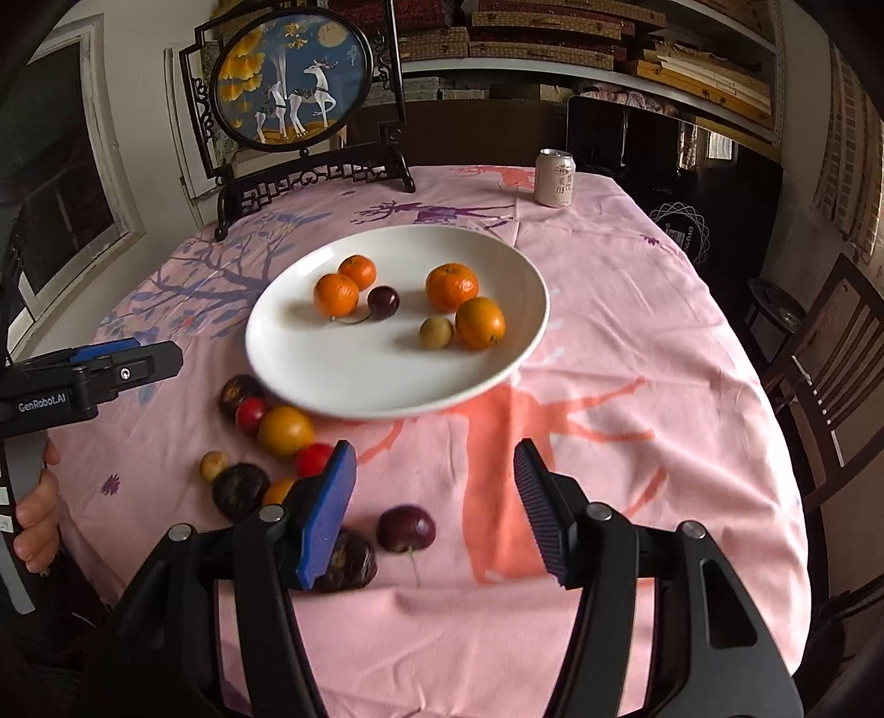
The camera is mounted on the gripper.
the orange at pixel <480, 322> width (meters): 0.038
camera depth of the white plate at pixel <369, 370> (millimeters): 253
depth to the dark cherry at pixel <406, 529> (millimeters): 155
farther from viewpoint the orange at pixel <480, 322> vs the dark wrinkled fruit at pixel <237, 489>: orange
